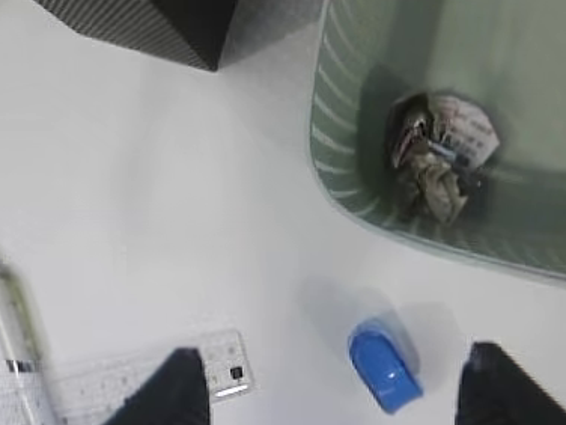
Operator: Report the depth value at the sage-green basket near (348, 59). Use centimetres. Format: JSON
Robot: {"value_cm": 31.0}
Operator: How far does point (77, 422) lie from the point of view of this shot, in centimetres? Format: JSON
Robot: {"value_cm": 35.1}
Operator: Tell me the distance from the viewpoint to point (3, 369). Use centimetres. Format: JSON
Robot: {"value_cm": 36.1}
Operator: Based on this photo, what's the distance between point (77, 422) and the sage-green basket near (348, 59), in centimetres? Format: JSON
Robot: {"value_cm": 20.6}
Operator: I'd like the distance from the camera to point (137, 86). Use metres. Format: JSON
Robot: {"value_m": 0.363}
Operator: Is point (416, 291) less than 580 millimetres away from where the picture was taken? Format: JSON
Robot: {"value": true}
